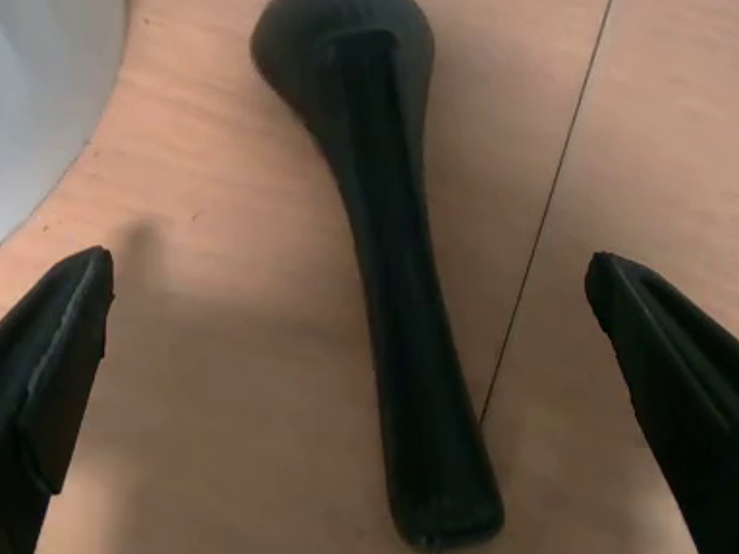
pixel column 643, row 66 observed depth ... 8 in
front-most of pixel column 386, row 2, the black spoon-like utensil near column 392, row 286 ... the black spoon-like utensil near column 392, row 286
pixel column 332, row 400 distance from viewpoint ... 6 in
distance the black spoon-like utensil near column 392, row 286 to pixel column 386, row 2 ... 3 in
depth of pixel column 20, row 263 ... 6 in
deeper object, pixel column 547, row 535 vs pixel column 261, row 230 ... pixel column 261, row 230
